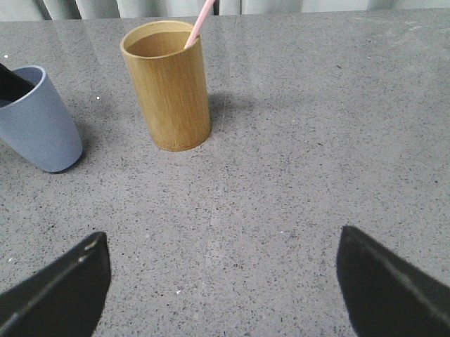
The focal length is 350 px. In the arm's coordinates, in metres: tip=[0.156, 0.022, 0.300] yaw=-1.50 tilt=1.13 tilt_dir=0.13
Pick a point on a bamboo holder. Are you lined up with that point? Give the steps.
Bamboo holder: pixel (166, 71)
Where the gripper would land if it went straight down: below the image
Error right in the image ≈ -0.069 m
Error up in the image ≈ 0.241 m
Image right, in the arm's axes = (cos(yaw), sin(yaw)) = (cos(-1.50), sin(-1.50)) = (0.071, -0.997)
Image up, in the arm's axes = (-sin(yaw), cos(yaw)) = (0.997, 0.071)
Move = error right × image right + error up × image up = -0.069 × (0.071, -0.997) + 0.241 × (0.997, 0.071) = (0.235, 0.086) m
Target = tip + move = (0.156, 0.022) + (0.235, 0.086) = (0.391, 0.108) m
Distance to move = √(0.235² + 0.086²) = 0.250 m
Lined up (within 0.02 m)? 0.250 ≥ 0.02, so no
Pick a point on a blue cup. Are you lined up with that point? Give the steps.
Blue cup: pixel (38, 126)
Where the gripper would land if it went straight down: below the image
Error right in the image ≈ -0.205 m
Error up in the image ≈ 0.211 m
Image right, in the arm's axes = (cos(yaw), sin(yaw)) = (cos(-1.50), sin(-1.50)) = (0.071, -0.997)
Image up, in the arm's axes = (-sin(yaw), cos(yaw)) = (0.997, 0.071)
Move = error right × image right + error up × image up = -0.205 × (0.071, -0.997) + 0.211 × (0.997, 0.071) = (0.196, 0.219) m
Target = tip + move = (0.156, 0.022) + (0.196, 0.219) = (0.352, 0.241) m
Distance to move = √(0.196² + 0.219²) = 0.294 m
Lined up (within 0.02 m)? 0.294 ≥ 0.02, so no
